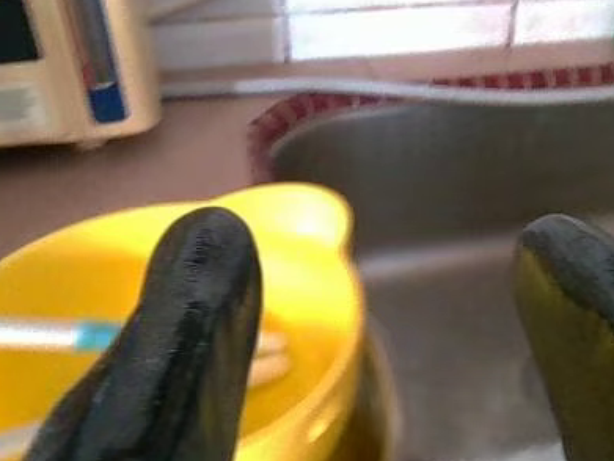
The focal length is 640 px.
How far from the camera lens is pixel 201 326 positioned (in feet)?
0.23

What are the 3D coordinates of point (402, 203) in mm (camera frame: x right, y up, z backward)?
(75, 21, -488)

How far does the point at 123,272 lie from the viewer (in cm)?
21.1

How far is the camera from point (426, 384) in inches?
17.09

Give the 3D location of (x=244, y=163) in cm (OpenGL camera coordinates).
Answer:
(-3.5, 3.8, -36.8)

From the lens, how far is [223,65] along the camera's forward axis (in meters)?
0.50

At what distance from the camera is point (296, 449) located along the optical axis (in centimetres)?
13.5

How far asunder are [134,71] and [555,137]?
318mm

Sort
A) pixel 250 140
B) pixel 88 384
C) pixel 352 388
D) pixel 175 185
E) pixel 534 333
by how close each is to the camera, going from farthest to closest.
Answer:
pixel 250 140 > pixel 175 185 > pixel 352 388 > pixel 534 333 > pixel 88 384

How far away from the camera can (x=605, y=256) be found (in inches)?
3.37

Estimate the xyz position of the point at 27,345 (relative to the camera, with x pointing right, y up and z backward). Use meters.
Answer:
(-0.076, -0.032, -0.178)

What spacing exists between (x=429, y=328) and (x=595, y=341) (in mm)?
409

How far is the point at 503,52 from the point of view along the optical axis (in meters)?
0.52

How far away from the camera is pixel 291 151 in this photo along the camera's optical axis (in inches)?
16.57

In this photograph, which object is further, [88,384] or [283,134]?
[283,134]

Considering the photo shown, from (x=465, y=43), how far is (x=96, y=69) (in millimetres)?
324

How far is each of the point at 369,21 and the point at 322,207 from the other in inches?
13.31

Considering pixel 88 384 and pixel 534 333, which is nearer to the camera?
pixel 88 384

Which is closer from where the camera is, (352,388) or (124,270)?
(352,388)

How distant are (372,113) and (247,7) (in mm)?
131

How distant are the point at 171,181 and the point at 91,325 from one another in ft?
0.57

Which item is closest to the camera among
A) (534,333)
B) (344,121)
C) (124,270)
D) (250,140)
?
(534,333)

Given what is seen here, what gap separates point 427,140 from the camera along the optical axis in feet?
1.53
